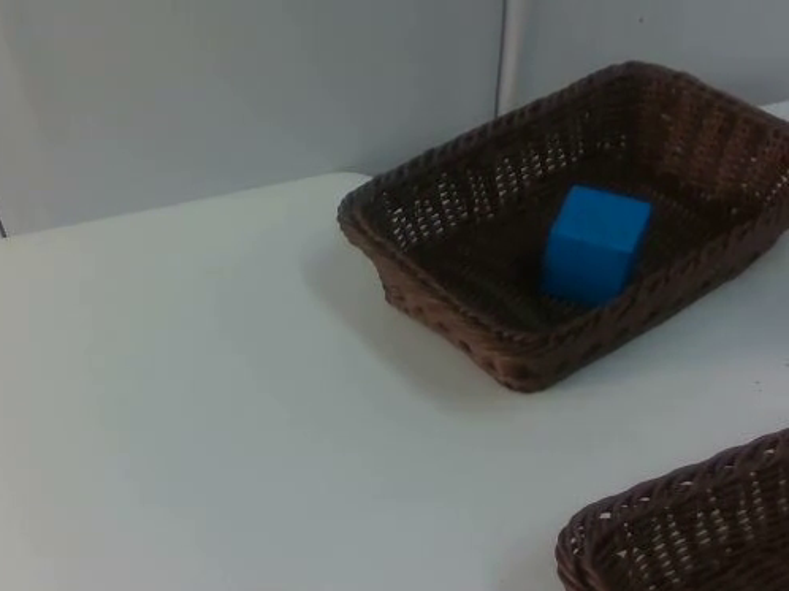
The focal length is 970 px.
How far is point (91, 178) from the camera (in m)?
0.730
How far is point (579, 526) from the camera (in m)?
0.454
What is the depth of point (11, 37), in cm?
64.3
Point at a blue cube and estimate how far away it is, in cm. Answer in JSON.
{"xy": [596, 243], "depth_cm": 58.3}
